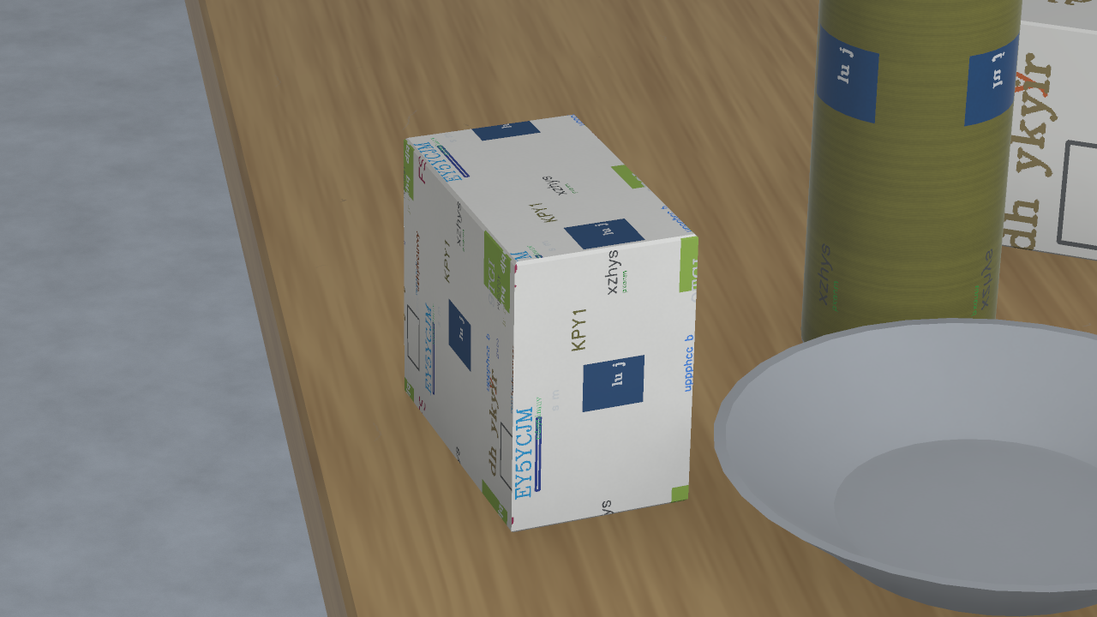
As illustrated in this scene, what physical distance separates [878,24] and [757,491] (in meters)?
0.13

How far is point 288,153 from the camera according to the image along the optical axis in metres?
1.04

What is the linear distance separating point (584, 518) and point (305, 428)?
0.09 meters

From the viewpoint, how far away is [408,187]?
0.87 metres

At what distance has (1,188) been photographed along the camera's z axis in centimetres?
286.1

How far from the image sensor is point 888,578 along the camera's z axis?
78.8cm

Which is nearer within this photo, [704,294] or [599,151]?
[599,151]

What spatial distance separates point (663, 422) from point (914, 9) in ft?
0.41

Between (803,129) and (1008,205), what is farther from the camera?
(803,129)

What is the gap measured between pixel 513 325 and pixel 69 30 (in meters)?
2.44

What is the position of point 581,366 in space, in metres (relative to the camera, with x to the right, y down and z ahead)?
(0.008, 0.014, 0.820)

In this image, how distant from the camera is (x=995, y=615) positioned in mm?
802

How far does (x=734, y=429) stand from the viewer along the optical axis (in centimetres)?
83.8

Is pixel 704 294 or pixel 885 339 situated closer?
pixel 885 339

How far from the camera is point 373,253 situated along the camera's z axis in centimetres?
97.8

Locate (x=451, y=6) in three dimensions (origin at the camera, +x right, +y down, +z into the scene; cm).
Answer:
(-3.4, -10.5, 115.7)

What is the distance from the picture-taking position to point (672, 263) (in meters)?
0.82
